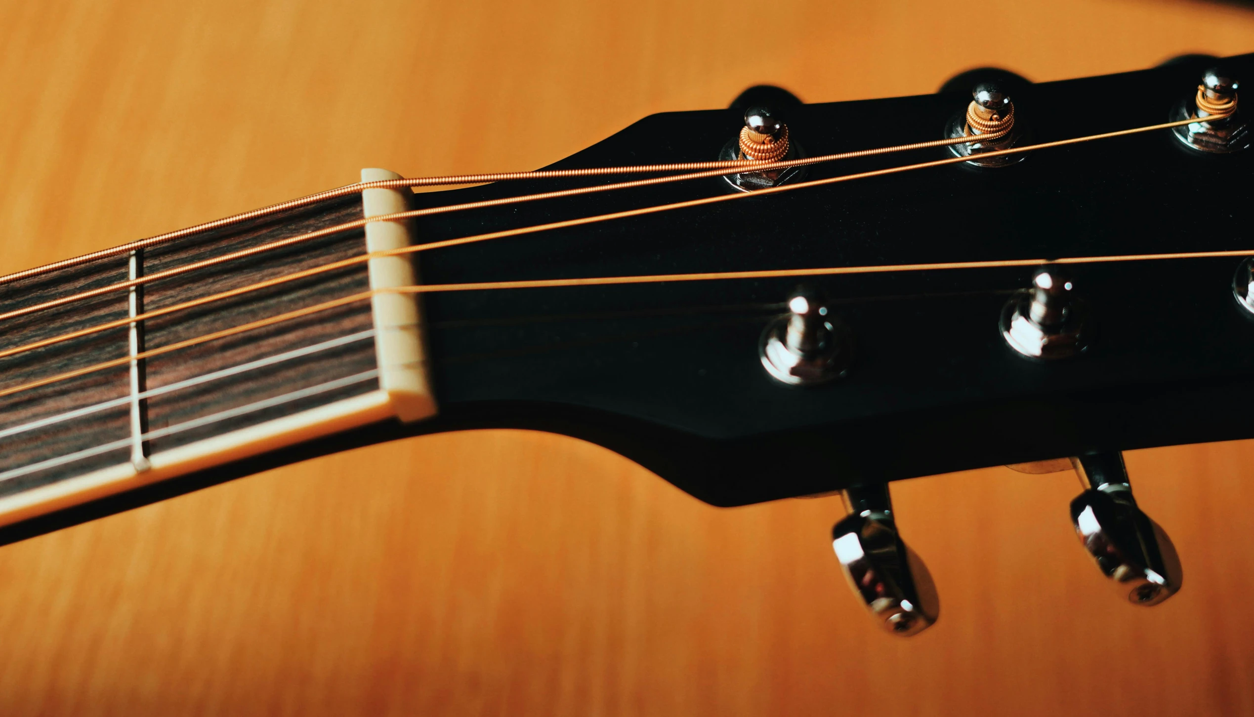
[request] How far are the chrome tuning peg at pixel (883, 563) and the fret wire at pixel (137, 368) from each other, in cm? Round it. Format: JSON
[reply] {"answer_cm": 12}
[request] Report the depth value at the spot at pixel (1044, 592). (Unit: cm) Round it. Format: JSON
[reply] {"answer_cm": 37}
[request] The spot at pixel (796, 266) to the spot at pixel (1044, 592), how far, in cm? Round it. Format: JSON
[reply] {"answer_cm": 13}
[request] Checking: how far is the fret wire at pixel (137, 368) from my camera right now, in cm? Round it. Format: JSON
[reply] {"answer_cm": 28}
